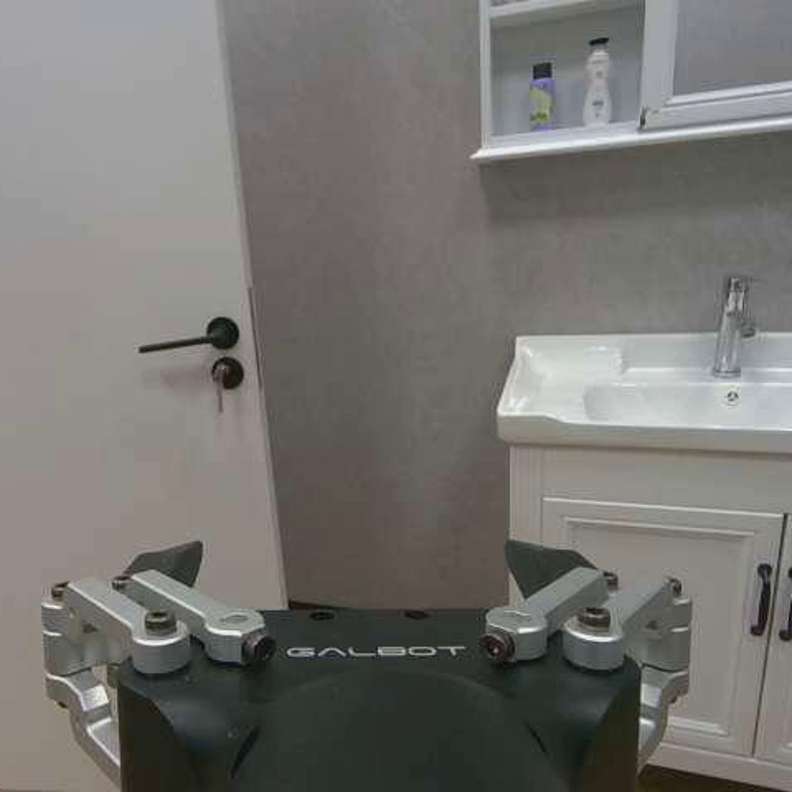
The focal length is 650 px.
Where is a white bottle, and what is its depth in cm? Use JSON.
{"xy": [599, 65], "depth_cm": 114.0}
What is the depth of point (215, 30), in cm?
88.2
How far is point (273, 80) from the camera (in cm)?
140.0
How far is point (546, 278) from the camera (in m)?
1.346
